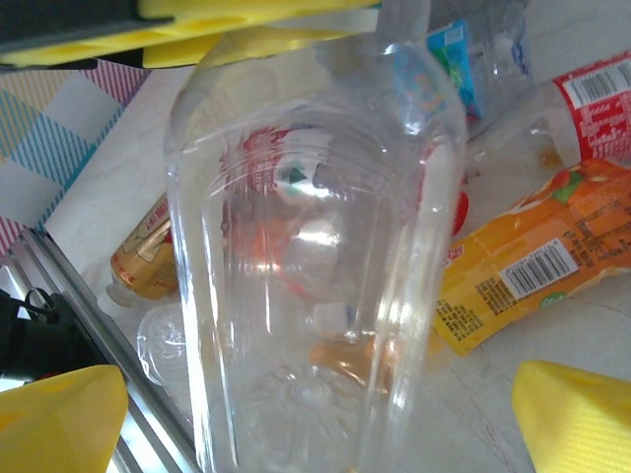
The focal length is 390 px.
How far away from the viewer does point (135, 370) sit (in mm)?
389

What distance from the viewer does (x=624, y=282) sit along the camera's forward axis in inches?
8.77

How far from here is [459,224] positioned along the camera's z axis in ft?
0.844

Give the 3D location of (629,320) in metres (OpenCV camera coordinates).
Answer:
(0.179, 0.046, 0.215)

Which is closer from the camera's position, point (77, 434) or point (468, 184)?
point (77, 434)

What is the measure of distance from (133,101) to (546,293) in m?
0.646

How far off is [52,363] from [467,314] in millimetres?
419

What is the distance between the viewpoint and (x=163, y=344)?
29.3 cm

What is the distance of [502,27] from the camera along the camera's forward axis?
26.7 centimetres

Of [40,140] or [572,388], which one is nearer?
[572,388]

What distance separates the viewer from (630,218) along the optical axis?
0.184 meters

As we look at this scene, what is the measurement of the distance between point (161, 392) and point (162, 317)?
103 mm

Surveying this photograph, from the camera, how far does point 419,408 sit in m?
0.249

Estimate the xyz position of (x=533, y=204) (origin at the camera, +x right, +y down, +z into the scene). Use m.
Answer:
(0.121, -0.018, 0.208)

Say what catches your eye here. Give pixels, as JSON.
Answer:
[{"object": "clear bottle", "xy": [315, 246]}]

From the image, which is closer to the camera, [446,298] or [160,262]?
[446,298]

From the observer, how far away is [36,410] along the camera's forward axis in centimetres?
6.8

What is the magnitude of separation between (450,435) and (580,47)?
0.973 ft
